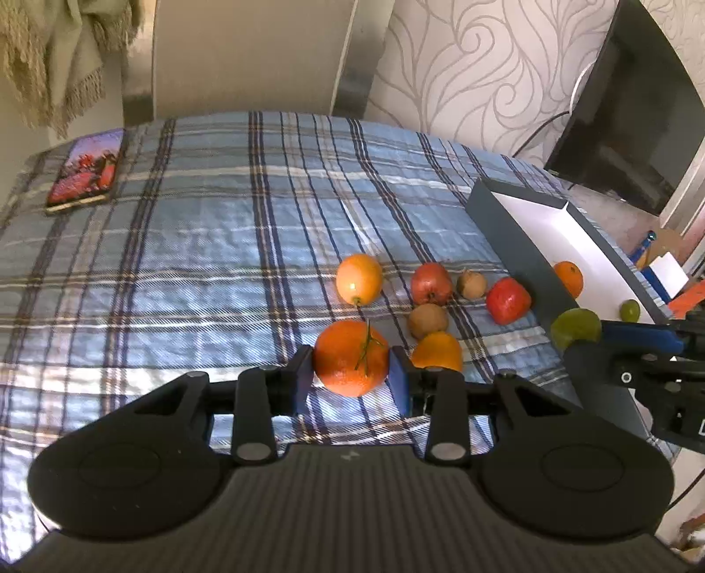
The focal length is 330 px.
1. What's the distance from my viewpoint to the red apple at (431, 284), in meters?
The depth is 0.218 meters.
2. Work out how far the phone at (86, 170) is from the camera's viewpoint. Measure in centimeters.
Maybe 24.6 centimeters.
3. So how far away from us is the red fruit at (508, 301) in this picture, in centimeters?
It's 22.1 centimeters away.
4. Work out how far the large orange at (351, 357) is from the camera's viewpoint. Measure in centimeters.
It's 13.6 centimeters away.
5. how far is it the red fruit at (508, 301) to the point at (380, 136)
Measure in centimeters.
28.0 centimeters or so.
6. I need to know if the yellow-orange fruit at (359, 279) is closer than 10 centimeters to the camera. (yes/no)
No.
